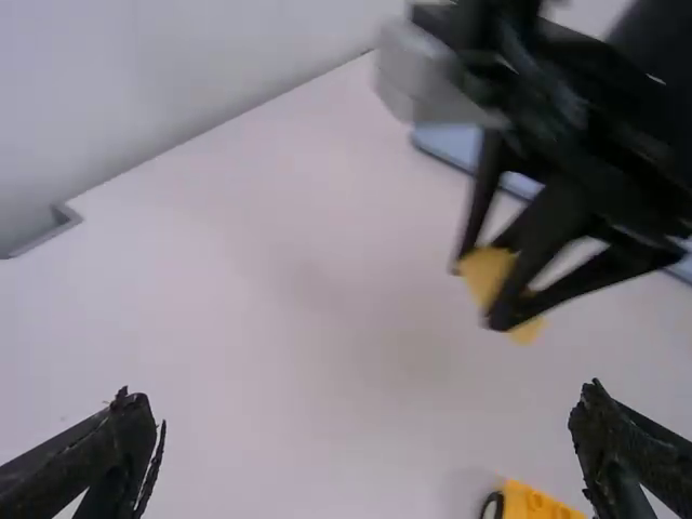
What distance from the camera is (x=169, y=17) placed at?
38.3 centimetres

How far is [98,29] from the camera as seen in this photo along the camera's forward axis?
33.8 centimetres

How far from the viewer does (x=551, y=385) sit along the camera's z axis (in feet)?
1.048

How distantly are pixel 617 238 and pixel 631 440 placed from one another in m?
0.108

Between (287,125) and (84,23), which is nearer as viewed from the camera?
(84,23)

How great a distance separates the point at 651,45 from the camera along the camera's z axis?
139mm

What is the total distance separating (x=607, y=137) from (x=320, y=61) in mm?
547

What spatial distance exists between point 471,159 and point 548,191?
0.358m

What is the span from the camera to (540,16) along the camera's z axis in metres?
0.138

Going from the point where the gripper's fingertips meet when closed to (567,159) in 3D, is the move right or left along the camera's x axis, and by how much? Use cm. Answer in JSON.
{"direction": "right", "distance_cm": 7.3}

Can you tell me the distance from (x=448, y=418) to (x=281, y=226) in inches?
8.49

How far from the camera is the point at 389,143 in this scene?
1.673 feet

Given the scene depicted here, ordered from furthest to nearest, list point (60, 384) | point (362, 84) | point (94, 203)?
point (362, 84)
point (94, 203)
point (60, 384)

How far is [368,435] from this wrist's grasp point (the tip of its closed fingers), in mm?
194

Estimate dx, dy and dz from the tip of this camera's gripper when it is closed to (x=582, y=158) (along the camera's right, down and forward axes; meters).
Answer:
(0.076, -0.070, 0.047)

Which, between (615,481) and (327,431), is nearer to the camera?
(615,481)

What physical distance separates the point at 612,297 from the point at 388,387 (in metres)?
0.245

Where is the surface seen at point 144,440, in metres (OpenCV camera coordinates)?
(-0.046, 0.038, 0.091)

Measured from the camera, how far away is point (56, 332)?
0.937ft

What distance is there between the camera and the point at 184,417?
0.261 meters

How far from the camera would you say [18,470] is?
0.062 m

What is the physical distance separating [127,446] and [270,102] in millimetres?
513

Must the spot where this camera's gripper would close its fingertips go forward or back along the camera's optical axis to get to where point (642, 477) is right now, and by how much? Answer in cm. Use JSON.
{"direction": "back", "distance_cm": 2.3}

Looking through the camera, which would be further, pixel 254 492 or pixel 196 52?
pixel 196 52

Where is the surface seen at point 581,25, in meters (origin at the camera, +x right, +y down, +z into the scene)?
(0.363, -0.383, 0.672)

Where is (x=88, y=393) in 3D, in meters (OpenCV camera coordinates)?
(-0.168, 0.081, 0.262)

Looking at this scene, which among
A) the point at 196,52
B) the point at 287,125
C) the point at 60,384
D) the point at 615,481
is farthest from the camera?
the point at 287,125
